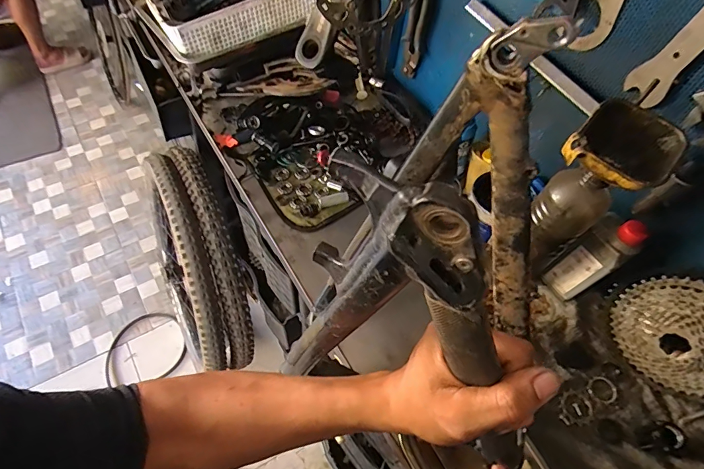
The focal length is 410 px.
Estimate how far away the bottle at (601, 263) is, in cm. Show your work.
Endpoints: (553, 293), (639, 221)
Actual size ≈ 16.6 cm
Size in pixels = √((639 - 553)² + (293 - 221)²) = 112 px
Depth = focal length · actual size / size in pixels = 410 · 16.6 / 112 = 60.8 cm
